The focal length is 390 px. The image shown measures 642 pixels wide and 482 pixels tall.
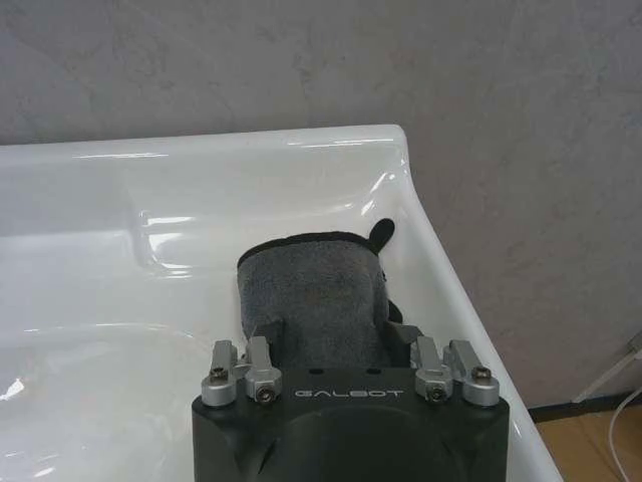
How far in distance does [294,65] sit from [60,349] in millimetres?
256

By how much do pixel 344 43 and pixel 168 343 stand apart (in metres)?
0.24

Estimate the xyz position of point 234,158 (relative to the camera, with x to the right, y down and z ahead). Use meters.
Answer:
(-0.062, -0.066, 0.295)

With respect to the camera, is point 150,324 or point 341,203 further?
point 341,203

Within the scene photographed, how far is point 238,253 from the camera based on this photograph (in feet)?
0.95

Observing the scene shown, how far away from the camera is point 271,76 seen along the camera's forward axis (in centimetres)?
28.9

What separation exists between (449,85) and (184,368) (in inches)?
11.54

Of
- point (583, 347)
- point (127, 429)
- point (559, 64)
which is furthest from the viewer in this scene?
point (583, 347)

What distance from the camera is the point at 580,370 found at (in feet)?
2.60

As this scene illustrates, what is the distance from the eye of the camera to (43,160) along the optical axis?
0.906 ft

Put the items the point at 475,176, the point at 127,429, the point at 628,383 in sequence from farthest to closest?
the point at 628,383, the point at 475,176, the point at 127,429

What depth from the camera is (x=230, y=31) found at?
0.865 feet

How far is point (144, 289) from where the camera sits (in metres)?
0.28

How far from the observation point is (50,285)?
0.28m

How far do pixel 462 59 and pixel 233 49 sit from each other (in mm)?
177

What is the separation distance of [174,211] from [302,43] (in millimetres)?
156

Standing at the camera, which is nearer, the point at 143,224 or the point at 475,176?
the point at 143,224

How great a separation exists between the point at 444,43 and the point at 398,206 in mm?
130

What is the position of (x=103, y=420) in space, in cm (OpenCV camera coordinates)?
(-13.0, 10.7, 23.7)

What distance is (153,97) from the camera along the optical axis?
0.935 ft

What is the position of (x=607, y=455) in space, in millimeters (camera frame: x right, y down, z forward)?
(637, 460, 844)

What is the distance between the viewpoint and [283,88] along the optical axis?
0.974 ft

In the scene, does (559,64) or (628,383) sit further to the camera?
(628,383)
